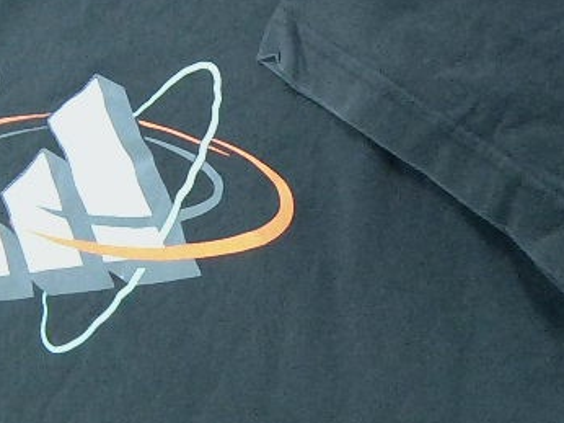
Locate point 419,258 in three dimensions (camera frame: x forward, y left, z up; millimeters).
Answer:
(300, -56, -19)

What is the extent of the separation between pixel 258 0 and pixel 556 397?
224mm

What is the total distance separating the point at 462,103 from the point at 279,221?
99 mm

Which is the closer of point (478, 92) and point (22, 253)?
point (478, 92)

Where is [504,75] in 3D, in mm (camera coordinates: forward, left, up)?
(278, -84, 51)

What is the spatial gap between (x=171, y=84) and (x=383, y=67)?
11.9 centimetres

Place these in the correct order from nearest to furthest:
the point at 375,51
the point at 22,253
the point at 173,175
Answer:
the point at 375,51, the point at 173,175, the point at 22,253

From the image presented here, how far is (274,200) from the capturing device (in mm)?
342

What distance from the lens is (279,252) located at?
33.6 centimetres

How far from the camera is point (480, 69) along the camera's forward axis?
0.28 meters

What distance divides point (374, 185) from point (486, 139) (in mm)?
56

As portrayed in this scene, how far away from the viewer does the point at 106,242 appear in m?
0.39

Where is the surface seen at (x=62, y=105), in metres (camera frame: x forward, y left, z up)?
(0.418, 0.117, 0.057)

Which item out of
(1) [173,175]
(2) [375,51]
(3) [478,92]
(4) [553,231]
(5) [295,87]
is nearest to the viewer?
(4) [553,231]

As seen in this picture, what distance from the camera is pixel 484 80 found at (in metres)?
0.28

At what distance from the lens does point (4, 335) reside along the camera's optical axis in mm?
413

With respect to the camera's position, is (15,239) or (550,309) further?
(15,239)

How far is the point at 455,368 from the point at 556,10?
0.14m

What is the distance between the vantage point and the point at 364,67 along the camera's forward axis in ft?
1.05

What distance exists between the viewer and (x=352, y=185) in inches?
12.68

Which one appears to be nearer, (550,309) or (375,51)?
(550,309)

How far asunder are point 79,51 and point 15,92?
0.160ft

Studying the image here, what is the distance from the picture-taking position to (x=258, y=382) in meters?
0.33
